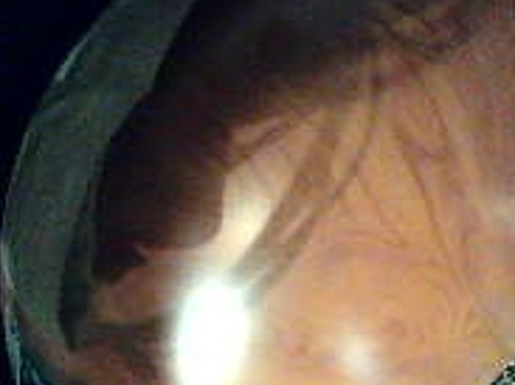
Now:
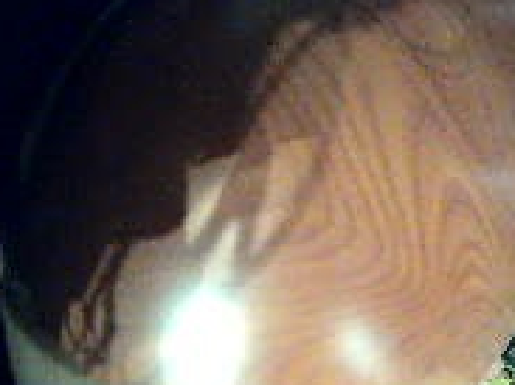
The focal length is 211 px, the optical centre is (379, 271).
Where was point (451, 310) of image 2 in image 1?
[460, 370]
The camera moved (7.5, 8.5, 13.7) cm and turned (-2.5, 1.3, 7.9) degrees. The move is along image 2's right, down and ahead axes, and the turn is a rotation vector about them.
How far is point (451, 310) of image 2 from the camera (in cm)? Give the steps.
Same point in image 1: (460, 370)
Lens distortion: too large to triangulate
Depth ≈ 14.3 cm
